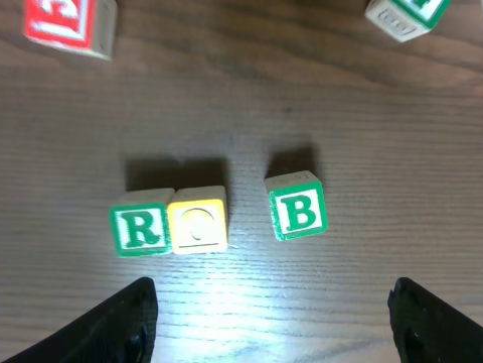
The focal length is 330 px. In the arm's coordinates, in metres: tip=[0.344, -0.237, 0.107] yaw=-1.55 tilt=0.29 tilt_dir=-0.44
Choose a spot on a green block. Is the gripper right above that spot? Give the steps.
Green block: at (294, 190)
Spot straight below the gripper: (245, 199)
Gap right in the image ≈ 0.025 m
Gap up in the image ≈ 0.012 m
Image right, in the arm's axes = (cos(yaw), sin(yaw)) = (cos(-1.55), sin(-1.55)) = (0.021, -1.000)
Image up, in the arm's axes = (-sin(yaw), cos(yaw)) = (1.000, 0.021)
Move = gap right × image right + gap up × image up = 0.025 × (0.021, -1.000) + 0.012 × (1.000, 0.021) = (0.013, -0.025) m
New position = tip + move = (0.344, -0.237) + (0.013, -0.025) = (0.357, -0.262) m
Length of the move = √(0.013² + (-0.025)²) = 0.028 m
Lined up (within 0.02 m)? 0.028 ≥ 0.02, so no
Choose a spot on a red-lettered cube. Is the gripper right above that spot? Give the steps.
Red-lettered cube: at (70, 25)
Spot straight below the gripper: (245, 199)
Gap right in the image ≈ -0.082 m
Gap up in the image ≈ 0.092 m
Image right, in the arm's axes = (cos(yaw), sin(yaw)) = (cos(-1.55), sin(-1.55)) = (0.021, -1.000)
Image up, in the arm's axes = (-sin(yaw), cos(yaw)) = (1.000, 0.021)
Move = gap right × image right + gap up × image up = -0.082 × (0.021, -1.000) + 0.092 × (1.000, 0.021) = (0.090, 0.084) m
New position = tip + move = (0.344, -0.237) + (0.090, 0.084) = (0.434, -0.153) m
Length of the move = √(0.090² + 0.084²) = 0.123 m
Lined up (within 0.02 m)? 0.123 ≥ 0.02, so no
